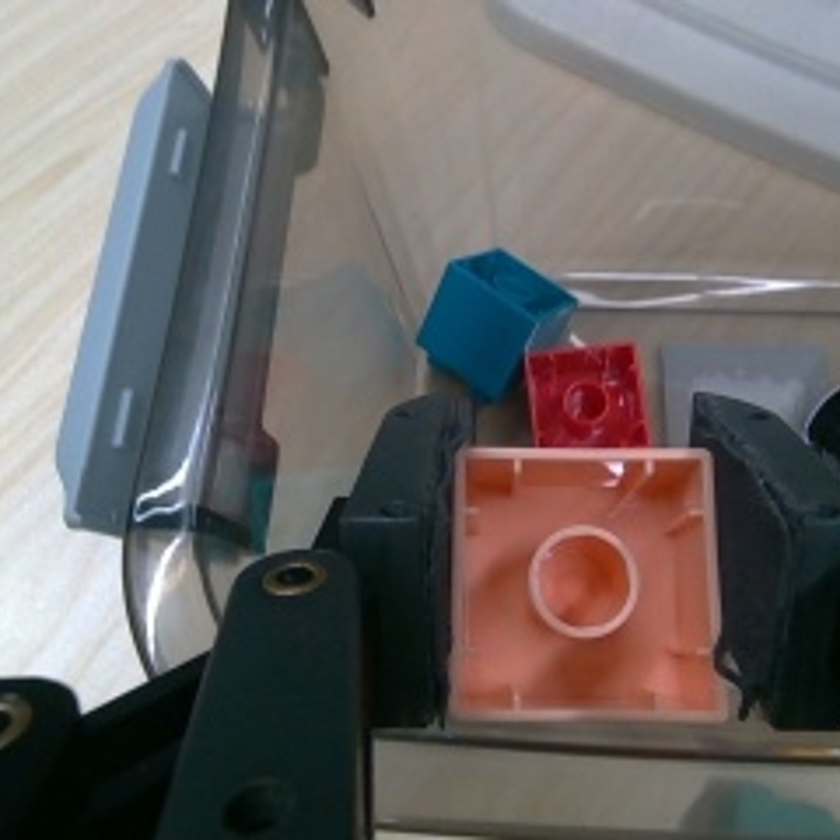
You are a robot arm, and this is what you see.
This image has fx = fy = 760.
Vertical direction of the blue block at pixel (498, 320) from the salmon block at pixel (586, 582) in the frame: up
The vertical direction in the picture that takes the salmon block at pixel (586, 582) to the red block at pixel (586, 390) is up.
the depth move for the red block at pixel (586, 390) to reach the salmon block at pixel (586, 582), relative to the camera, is closer
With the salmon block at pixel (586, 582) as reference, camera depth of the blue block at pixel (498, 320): farther.
